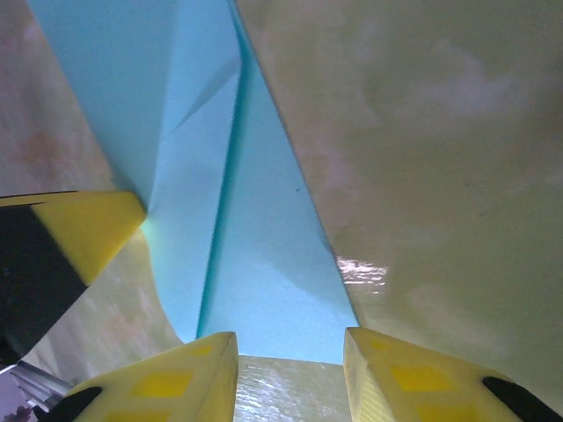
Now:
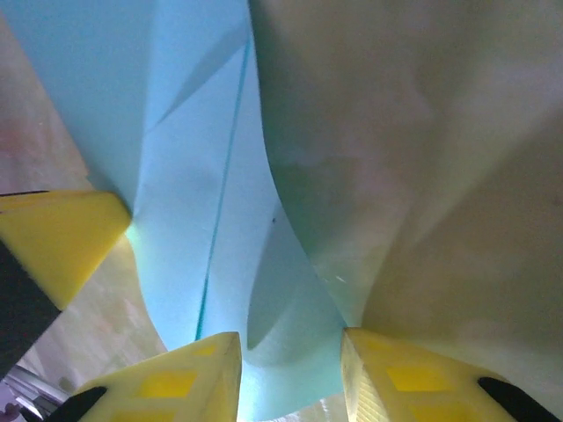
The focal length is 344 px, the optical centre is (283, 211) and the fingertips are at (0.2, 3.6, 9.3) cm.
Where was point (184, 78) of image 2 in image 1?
[193, 97]
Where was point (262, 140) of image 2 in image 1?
[254, 143]
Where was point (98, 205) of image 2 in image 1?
[118, 201]
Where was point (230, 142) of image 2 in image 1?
[229, 146]
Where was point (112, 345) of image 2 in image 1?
[126, 337]
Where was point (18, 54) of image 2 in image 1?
[58, 75]
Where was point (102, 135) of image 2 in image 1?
[125, 142]
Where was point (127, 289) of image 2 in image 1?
[141, 280]
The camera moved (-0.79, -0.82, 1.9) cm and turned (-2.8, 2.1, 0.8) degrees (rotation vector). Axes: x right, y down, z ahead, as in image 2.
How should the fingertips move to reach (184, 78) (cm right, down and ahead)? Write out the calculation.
In image 1: (193, 97)
Lens distortion: small
With the camera's turn undone = (193, 97) rotated by (2.8, -2.1, -0.8) degrees = (176, 78)
Shift in x = 176 - 184 = -8 px, too small to triangulate
Depth by eye ≈ 9.0 cm
Right of the camera = (x - centre x) · depth / focal length = (184 - 283) · 9.0 / 344 = -2.6 cm
Down from the camera = (y - centre y) · depth / focal length = (78 - 211) · 9.0 / 344 = -3.5 cm
Offset = (right, down, depth) - fingertips = (-2.6, -3.5, 9.0) - (0.2, 3.6, 9.3) = (-2.8, -7.1, -0.3) cm
Between the fingers? no
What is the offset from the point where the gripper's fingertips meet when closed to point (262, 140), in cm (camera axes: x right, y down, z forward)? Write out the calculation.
In image 1: (254, 143)
Lens distortion: small
With the camera's turn undone = (254, 143) rotated by (2.8, -2.1, -0.8) degrees = (240, 126)
Shift in x = 240 - 262 = -22 px
Pixels from centre = 240 - 283 = -43 px
Depth = (focal length · move right - pixels from centre · move ahead) / shift = (344 · (-0.79) - (-43) · 1.9) / (-22) = (-271.76 - (-81.7)) / (-22) = -190.06 / (-22) = 8.6 cm
Right of the camera = (x - centre x) · depth / focal length = (262 - 283) · 8.6 / 344 = -0.5 cm
Down from the camera = (y - centre y) · depth / focal length = (140 - 211) · 8.6 / 344 = -1.8 cm
Offset = (right, down, depth) - fingertips = (-0.5, -1.8, 8.6) - (0.2, 3.6, 9.3) = (-0.7, -5.4, -0.7) cm
Between the fingers? no
